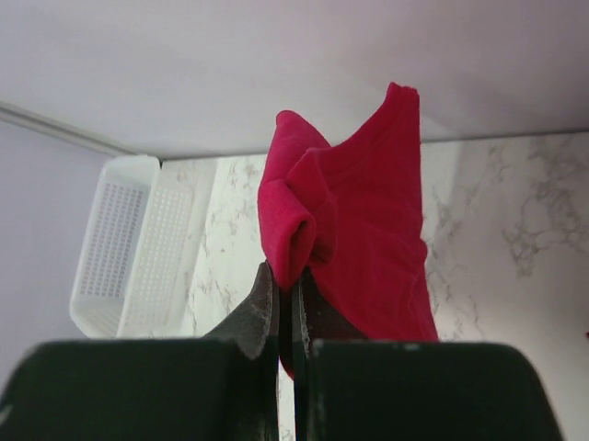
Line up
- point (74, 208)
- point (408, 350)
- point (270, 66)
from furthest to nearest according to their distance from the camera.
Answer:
point (74, 208)
point (270, 66)
point (408, 350)

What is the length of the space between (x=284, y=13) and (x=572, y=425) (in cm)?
38.7

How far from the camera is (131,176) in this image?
805 millimetres

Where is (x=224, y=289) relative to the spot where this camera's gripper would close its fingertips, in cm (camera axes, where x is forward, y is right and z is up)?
(45.4, -11.3, -9.4)

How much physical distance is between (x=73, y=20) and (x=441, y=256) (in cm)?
41.0

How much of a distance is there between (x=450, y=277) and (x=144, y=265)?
1.667ft

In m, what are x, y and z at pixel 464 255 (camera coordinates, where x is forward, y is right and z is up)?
(0.368, 0.176, -0.036)

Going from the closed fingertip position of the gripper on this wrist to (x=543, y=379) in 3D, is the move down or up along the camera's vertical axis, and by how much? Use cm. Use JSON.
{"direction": "down", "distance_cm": 11.6}

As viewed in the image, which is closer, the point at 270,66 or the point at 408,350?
the point at 408,350

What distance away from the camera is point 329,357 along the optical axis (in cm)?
3.3

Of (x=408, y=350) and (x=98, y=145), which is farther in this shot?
(x=98, y=145)

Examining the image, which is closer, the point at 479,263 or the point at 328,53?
the point at 328,53

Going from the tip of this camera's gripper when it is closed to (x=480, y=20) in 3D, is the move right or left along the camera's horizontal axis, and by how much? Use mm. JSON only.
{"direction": "right", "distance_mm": 114}

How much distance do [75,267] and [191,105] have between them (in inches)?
21.12

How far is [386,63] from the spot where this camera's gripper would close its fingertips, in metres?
0.206

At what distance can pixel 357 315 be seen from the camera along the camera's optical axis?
0.528ft

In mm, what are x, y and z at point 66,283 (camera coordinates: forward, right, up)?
(766, -486, -134)

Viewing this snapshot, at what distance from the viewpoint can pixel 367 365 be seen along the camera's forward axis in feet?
0.106

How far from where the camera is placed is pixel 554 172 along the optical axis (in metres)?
0.332

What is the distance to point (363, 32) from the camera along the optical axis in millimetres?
244

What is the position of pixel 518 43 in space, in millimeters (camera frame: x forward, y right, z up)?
(225, 143, 113)

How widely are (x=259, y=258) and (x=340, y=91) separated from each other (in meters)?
0.305

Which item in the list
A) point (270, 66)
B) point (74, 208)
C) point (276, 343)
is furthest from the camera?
point (74, 208)

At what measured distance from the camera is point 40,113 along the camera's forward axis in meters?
0.649

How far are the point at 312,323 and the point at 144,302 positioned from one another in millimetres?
634

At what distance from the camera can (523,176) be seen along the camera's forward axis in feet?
1.141

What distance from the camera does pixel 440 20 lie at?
21.8 cm
